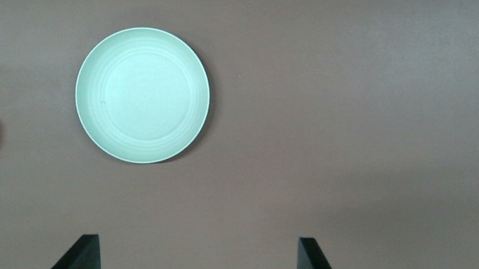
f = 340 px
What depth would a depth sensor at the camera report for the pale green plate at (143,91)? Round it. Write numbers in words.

fifty-eight centimetres

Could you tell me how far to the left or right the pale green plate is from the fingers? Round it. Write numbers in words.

left by twelve centimetres

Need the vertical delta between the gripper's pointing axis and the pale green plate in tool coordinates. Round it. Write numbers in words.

up by six centimetres

